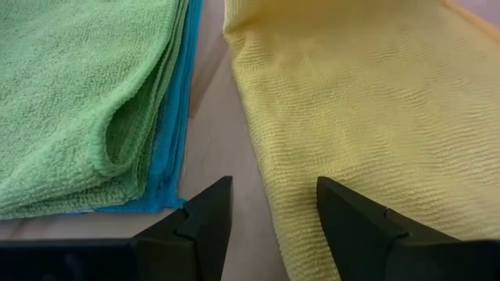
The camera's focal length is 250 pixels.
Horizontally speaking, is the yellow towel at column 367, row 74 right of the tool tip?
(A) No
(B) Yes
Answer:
B
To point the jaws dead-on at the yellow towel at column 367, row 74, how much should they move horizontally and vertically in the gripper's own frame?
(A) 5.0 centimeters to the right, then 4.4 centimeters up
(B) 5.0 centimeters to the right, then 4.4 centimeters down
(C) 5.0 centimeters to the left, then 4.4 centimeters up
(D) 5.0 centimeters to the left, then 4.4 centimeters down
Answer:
A
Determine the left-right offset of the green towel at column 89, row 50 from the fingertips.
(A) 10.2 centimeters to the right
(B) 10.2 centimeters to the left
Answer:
B
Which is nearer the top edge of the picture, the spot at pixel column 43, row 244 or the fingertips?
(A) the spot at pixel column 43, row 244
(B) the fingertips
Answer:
B
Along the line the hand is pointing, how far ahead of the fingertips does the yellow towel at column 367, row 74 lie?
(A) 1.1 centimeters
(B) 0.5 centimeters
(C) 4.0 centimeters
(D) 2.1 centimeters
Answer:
C
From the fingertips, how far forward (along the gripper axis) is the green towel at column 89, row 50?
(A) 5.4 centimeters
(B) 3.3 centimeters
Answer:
A
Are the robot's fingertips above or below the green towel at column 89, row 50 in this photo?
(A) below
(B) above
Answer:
A
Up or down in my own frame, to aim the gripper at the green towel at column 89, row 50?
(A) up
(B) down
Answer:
A
